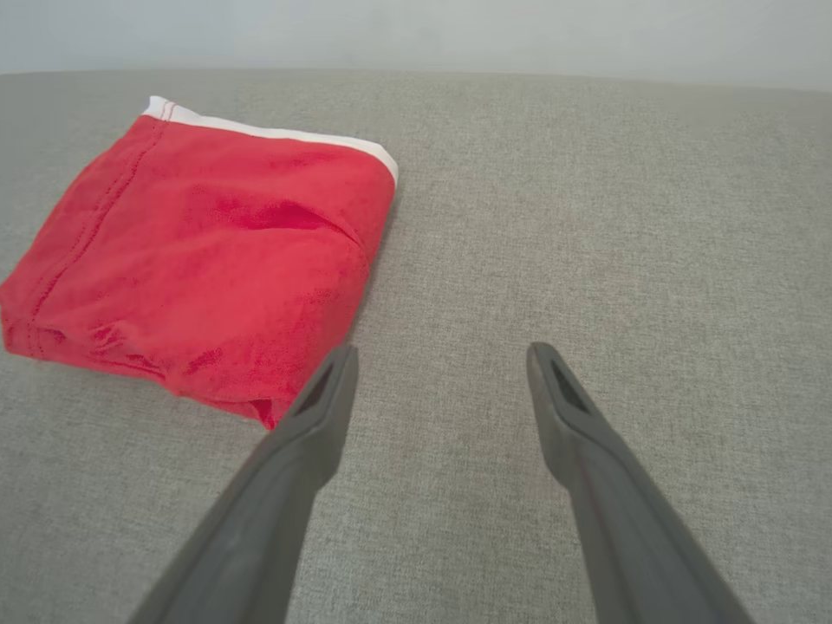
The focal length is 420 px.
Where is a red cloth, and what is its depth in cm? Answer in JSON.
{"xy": [184, 284], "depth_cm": 17.5}
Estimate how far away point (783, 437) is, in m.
0.18
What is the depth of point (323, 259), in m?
0.19
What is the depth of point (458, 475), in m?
0.18
